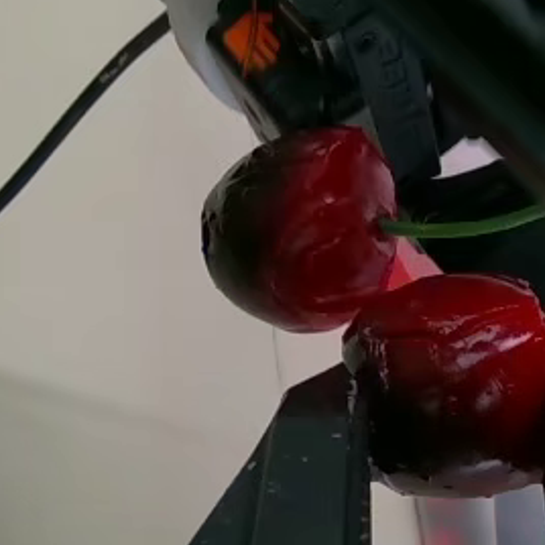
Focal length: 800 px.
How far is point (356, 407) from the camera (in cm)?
8.3
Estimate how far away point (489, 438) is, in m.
0.088
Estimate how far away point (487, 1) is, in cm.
8.5
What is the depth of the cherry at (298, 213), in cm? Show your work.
True size ~ 2.8 cm
Edge pixels: (298, 133), (298, 330)
Apparent size = 330 - 133 = 197 px
Distance from the camera = focal length * true size / apparent size = 800 * 2.8 / 197 = 11.4 cm
